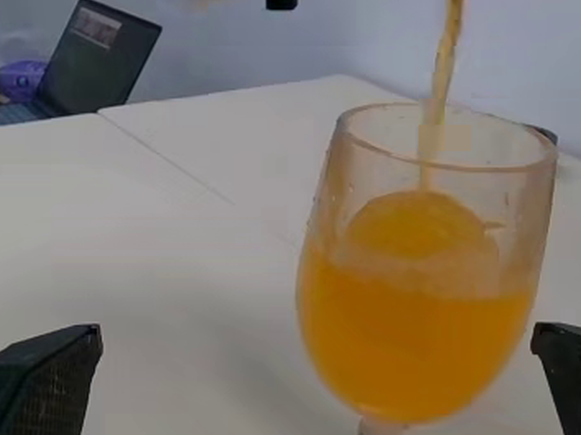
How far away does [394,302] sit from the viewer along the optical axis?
0.547ft

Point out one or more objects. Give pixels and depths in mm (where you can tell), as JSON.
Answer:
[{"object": "thin stream", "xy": [445, 51]}, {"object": "drink", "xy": [412, 320], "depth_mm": 167}]

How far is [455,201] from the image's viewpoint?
162mm

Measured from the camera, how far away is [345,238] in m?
0.173

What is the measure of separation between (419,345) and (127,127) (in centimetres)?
59.1

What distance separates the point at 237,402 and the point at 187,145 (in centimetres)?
39.6

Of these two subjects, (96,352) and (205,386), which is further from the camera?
(205,386)

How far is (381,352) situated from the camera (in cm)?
17.2

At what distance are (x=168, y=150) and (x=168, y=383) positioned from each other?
361 millimetres

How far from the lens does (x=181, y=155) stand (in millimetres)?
643

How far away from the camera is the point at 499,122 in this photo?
18.7cm

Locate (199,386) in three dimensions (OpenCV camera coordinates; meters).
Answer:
(-0.049, 0.090, 0.334)

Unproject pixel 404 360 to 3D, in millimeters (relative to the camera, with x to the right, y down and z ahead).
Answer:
(30, 38, 171)

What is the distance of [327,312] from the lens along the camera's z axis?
0.586ft

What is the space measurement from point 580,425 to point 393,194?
0.083 m

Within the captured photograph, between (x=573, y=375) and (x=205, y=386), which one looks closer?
(x=573, y=375)

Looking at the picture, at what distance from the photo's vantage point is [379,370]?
0.569 feet
